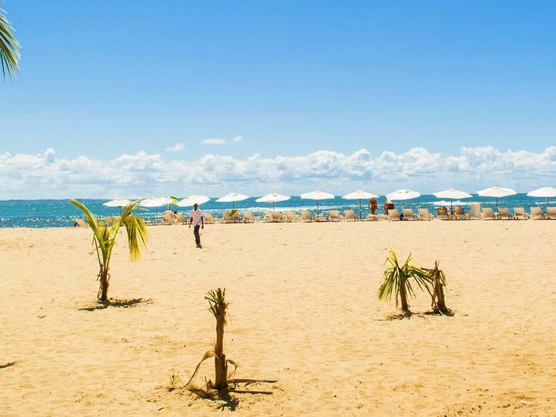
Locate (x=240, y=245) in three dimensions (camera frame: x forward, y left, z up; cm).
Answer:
(1759, 107, -107)

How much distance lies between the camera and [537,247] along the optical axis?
1507cm

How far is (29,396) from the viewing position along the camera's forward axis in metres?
4.85

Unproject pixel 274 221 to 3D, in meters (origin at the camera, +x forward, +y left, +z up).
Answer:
(31.33, 0.18, -0.65)

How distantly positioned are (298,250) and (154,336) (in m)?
9.06

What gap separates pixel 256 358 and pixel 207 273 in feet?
20.2

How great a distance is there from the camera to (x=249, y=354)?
6067 mm

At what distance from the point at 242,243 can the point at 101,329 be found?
36.8 ft

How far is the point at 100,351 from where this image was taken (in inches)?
247

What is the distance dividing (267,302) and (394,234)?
12.0 meters

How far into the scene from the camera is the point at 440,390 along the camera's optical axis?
4.74 metres

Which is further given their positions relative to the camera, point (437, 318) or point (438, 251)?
point (438, 251)

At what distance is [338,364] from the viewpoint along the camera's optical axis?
221 inches

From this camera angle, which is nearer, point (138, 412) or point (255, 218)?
point (138, 412)

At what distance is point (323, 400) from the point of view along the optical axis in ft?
15.1

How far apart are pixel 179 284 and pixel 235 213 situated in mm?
21089

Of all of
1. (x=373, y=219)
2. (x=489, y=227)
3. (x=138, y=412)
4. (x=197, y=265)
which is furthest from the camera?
(x=373, y=219)

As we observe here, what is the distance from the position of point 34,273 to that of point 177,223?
63.9ft

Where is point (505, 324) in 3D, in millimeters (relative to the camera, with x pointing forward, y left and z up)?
(7048, -2629, -1346)

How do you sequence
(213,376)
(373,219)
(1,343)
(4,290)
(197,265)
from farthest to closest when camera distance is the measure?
(373,219), (197,265), (4,290), (1,343), (213,376)

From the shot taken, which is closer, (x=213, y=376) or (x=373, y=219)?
(x=213, y=376)

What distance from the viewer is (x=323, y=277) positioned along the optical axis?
10943mm

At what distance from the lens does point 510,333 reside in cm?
663
